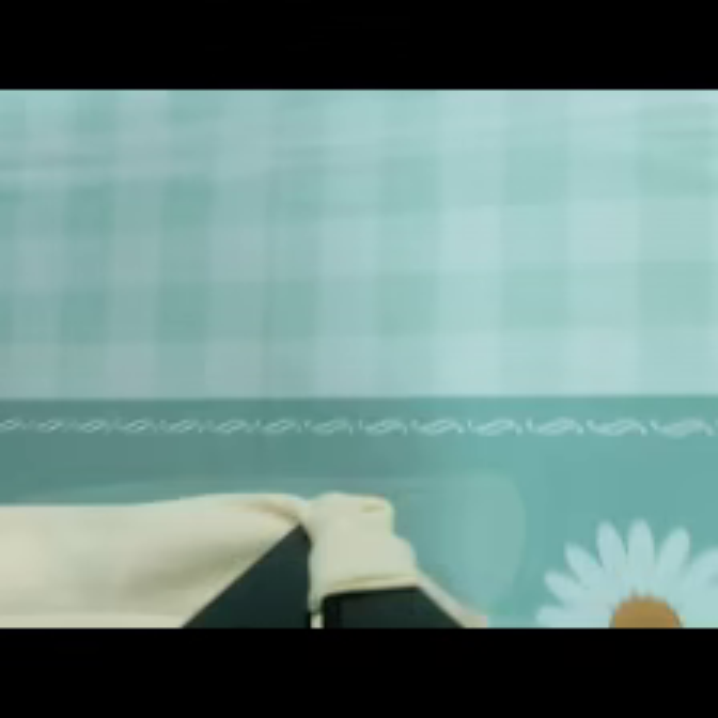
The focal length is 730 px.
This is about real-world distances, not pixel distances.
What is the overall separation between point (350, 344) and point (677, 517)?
22.0 cm

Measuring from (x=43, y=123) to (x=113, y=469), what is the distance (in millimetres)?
271

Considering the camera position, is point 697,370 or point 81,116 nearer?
point 697,370

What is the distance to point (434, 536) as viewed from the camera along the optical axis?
1.496 feet

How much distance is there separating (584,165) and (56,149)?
0.38 meters

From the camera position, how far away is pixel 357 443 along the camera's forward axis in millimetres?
476

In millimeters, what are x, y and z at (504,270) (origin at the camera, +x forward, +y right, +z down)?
(464, 122, -81)

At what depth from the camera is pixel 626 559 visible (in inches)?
16.73

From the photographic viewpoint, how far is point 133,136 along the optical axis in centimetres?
54.5

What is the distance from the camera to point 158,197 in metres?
0.54

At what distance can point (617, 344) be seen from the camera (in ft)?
1.45

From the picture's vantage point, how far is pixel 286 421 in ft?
1.61

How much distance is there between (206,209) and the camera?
52.3cm

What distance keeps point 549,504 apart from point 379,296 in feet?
0.55

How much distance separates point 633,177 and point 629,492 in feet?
0.63

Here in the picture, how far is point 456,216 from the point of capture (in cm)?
47.6

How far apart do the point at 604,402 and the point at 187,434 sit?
10.66 inches

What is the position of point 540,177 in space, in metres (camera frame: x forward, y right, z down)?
(0.465, 0.144, -0.140)

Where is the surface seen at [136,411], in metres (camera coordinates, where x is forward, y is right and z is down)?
(0.522, -0.124, 0.009)
